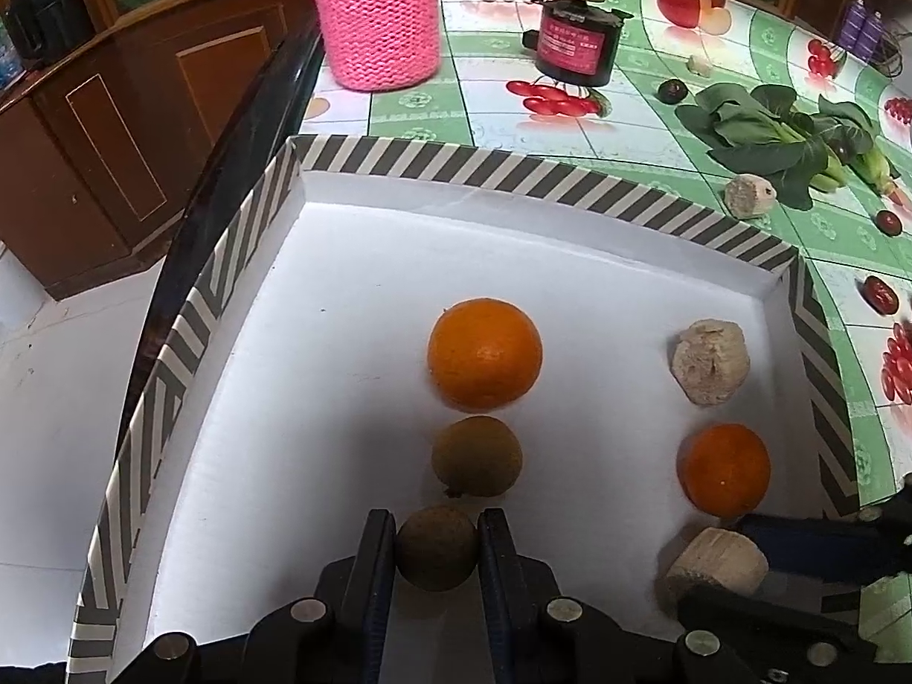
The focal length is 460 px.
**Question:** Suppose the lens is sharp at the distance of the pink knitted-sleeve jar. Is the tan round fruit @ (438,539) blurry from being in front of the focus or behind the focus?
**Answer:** in front of the focus

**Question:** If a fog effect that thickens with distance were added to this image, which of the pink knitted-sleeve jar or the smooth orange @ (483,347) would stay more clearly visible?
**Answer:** the smooth orange

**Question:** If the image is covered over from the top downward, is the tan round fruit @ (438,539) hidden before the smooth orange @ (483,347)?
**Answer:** no

